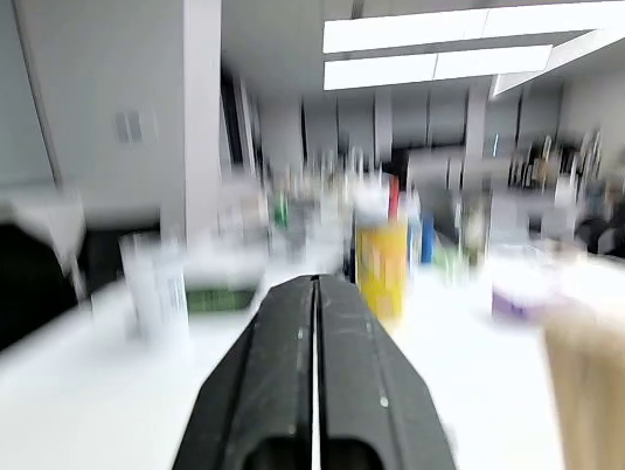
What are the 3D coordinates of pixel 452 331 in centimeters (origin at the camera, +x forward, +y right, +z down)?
(57.2, 23.0, 15.9)

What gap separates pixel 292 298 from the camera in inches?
3.14

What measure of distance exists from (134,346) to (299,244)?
1.824ft

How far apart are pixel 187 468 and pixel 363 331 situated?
0.037 m

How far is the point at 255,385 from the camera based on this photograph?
0.192ft

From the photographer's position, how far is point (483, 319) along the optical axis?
0.609m

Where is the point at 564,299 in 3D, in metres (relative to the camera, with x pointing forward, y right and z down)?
(0.540, 0.387, 0.100)

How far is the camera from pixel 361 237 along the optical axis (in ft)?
1.865

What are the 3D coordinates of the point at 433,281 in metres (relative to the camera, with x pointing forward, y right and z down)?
(0.738, 0.255, 0.098)

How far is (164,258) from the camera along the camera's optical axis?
551 mm

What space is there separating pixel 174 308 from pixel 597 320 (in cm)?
56.0

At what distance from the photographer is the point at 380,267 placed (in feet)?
1.839

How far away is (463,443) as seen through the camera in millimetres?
339

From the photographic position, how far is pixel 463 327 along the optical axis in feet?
1.917

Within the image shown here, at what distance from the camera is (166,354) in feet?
1.797
